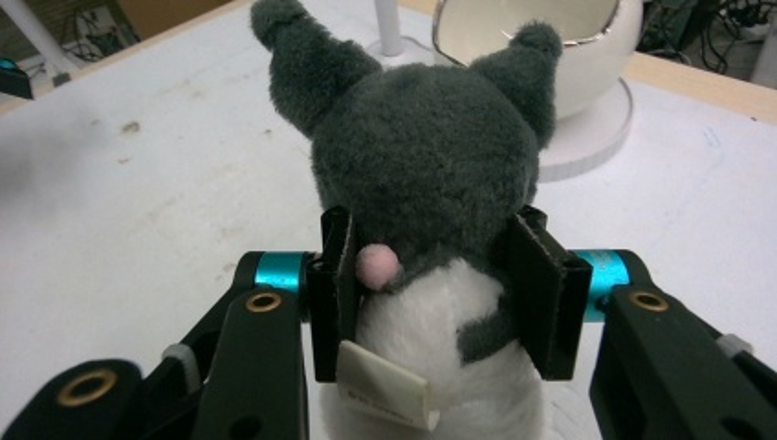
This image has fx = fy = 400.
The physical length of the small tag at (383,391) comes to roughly 0.021 m.
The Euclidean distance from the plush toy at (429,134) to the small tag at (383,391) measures 0.047 m.
